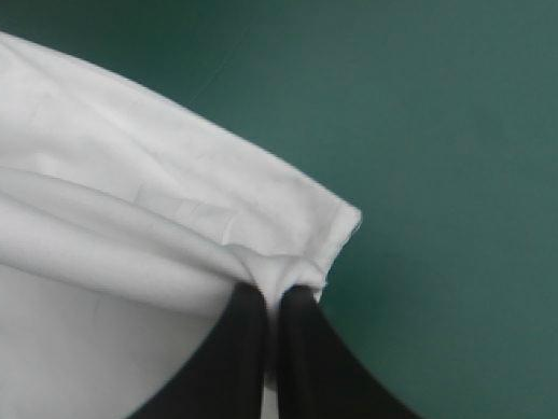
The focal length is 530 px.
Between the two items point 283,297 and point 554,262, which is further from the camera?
point 554,262

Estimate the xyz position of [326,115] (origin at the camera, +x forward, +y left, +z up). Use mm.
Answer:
(235, -21, 42)

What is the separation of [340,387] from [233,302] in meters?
0.034

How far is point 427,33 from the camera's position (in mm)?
234

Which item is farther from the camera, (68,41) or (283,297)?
(68,41)

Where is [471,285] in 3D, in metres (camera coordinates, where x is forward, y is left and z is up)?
(0.230, -0.081, -0.032)

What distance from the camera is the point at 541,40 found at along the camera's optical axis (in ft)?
0.760

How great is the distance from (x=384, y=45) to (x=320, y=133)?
0.158 feet

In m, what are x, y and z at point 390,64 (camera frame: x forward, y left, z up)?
(0.234, -0.049, 0.064)

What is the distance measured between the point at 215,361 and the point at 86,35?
0.671ft

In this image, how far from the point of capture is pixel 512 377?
0.228 meters

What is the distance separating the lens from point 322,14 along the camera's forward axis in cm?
23.7

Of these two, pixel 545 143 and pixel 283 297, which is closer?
pixel 283 297

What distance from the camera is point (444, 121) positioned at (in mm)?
233

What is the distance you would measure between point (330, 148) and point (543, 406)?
5.41 inches

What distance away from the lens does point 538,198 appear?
230 mm

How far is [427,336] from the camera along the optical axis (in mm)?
230

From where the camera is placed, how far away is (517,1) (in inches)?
9.15

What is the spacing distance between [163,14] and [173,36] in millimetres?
12

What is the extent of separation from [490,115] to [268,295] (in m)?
0.164

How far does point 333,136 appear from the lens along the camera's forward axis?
23.4cm
